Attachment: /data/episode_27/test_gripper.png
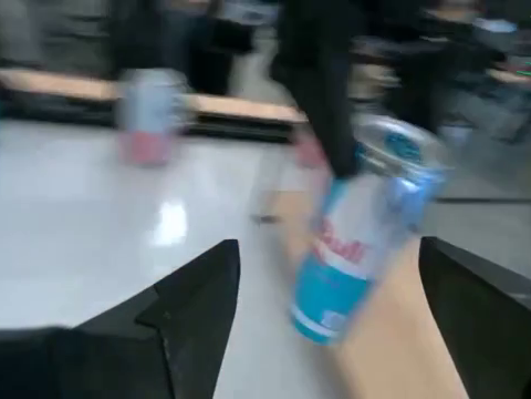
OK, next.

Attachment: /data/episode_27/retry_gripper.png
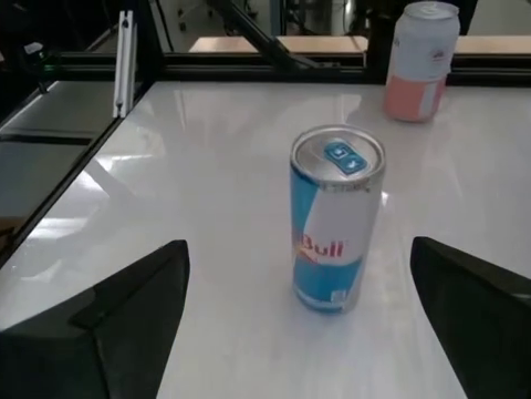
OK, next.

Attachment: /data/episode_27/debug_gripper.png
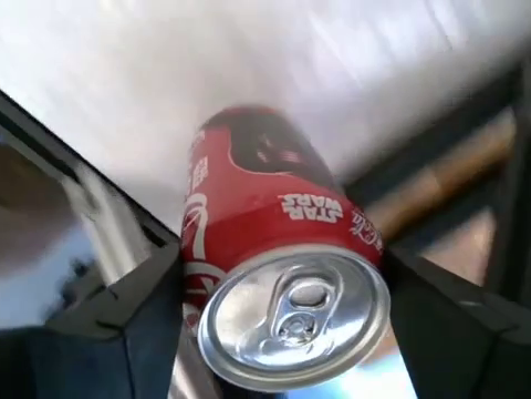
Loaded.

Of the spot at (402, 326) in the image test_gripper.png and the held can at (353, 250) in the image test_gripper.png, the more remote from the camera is the spot at (402, 326) in the image test_gripper.png.
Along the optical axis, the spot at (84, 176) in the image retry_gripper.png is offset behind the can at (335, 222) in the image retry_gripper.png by 21.4 centimeters.
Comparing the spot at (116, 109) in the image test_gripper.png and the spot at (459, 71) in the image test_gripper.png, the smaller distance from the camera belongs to the spot at (459, 71) in the image test_gripper.png.
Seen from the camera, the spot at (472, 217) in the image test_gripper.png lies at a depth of 237.7 centimeters.
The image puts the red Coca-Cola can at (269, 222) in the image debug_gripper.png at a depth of 8.4 centimeters.
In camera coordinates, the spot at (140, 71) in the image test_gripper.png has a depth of 48.5 centimeters.
